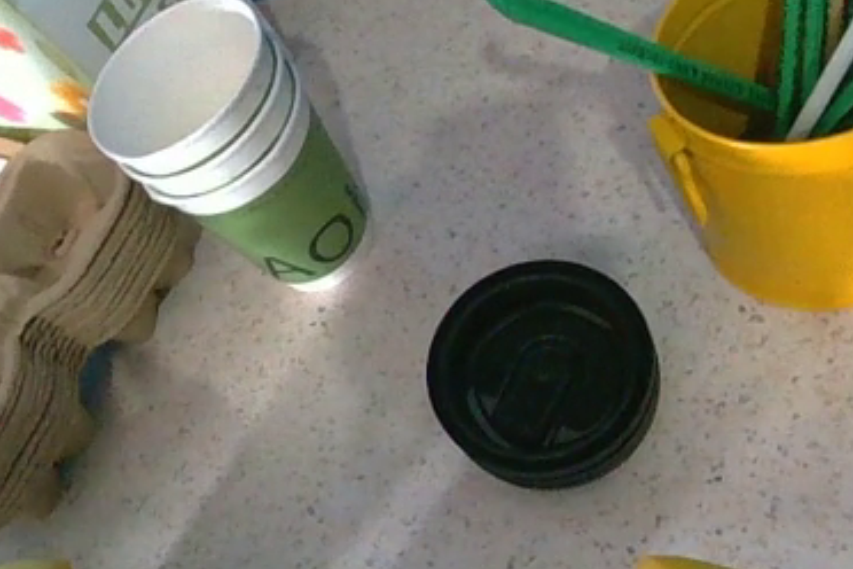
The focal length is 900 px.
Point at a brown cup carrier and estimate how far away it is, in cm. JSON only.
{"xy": [92, 237], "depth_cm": 44.5}
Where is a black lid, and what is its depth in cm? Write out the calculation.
Location: (542, 365)
Opposite edges: (427, 375), (656, 375)
Span in pixels = 656 − 427 = 229 px
Real span ≈ 9.0 cm
Depth = focal length × real span / span in pixels = 900 × 9.0 / 229 = 35.4 cm
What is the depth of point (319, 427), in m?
0.435
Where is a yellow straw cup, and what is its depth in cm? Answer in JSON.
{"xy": [817, 225], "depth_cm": 30.7}
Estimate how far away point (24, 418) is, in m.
0.431
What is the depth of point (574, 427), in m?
0.351
